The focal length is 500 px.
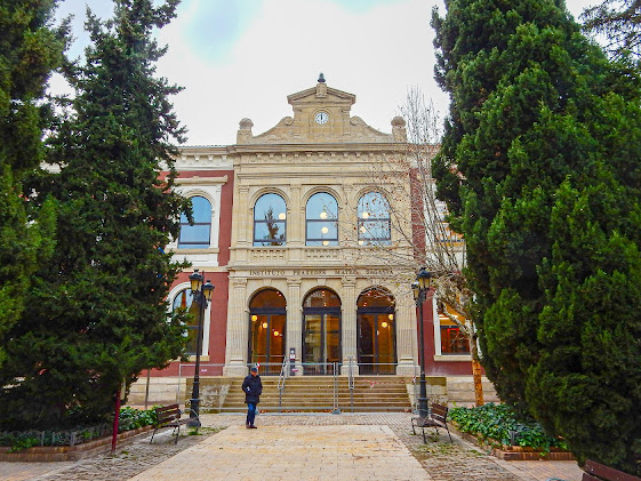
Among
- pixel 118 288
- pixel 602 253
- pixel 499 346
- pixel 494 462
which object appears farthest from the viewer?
pixel 118 288

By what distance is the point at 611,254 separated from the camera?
5342 mm

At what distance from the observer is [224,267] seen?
2256cm

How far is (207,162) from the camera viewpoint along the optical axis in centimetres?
2379

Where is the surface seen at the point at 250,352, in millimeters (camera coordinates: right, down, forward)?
(-3074, 4941, 22092)

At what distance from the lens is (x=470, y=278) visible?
24.0ft

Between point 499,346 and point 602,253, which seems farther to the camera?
point 499,346

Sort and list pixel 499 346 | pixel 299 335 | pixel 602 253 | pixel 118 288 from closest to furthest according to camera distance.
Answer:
1. pixel 602 253
2. pixel 499 346
3. pixel 118 288
4. pixel 299 335

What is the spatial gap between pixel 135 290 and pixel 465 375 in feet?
49.8

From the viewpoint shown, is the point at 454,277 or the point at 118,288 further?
the point at 454,277

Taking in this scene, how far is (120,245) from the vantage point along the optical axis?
10.8 meters

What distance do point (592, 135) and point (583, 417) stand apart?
340 cm

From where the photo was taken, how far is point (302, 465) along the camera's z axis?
8559 mm

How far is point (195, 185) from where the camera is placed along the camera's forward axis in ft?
77.4

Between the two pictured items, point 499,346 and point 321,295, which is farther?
point 321,295

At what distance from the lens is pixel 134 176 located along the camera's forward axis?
11.3 m

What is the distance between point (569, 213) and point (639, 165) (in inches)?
42.9

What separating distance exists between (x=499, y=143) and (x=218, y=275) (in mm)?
17398

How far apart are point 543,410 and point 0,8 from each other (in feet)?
31.0

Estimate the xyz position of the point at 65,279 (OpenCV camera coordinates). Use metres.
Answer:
(-5.17, 0.78, 10.20)

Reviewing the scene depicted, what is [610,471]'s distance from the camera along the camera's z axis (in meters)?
4.74

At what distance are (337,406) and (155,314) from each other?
29.4 feet

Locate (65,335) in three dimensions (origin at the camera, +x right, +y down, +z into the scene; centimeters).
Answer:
(-504, 187, 998)
